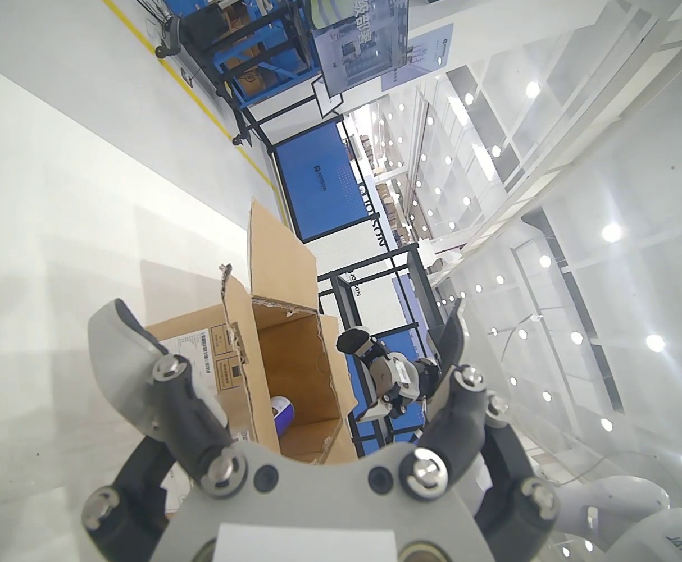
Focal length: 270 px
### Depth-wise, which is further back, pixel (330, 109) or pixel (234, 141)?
pixel (330, 109)

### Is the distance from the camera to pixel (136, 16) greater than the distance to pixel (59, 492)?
yes

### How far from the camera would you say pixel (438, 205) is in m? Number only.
5.53

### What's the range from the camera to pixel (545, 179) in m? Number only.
4.07

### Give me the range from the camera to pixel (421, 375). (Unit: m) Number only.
0.41

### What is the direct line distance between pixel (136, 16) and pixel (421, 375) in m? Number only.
2.65

